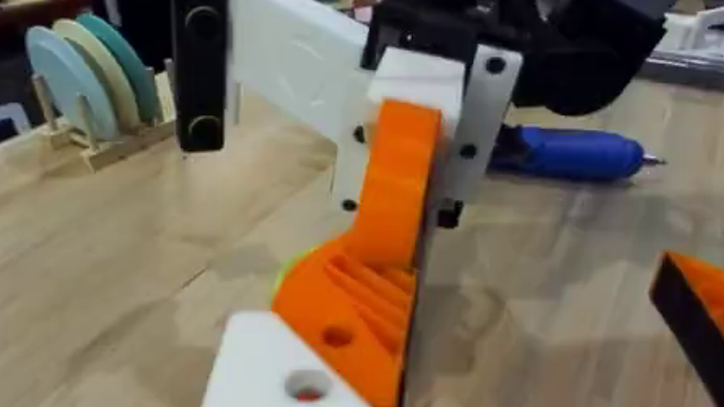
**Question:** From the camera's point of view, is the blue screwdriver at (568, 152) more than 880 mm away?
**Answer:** No

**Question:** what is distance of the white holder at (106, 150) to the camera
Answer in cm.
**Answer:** 58.4 cm, roughly.

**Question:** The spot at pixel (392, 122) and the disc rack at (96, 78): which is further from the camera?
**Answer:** The disc rack at (96, 78), by depth.

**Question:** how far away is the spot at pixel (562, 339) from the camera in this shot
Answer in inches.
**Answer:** About 15.5 in.

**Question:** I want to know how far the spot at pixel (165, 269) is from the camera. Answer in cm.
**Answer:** The camera is 45.5 cm from the spot at pixel (165, 269).

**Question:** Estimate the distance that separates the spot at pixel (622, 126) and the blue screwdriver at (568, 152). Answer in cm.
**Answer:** I get 16.6 cm.

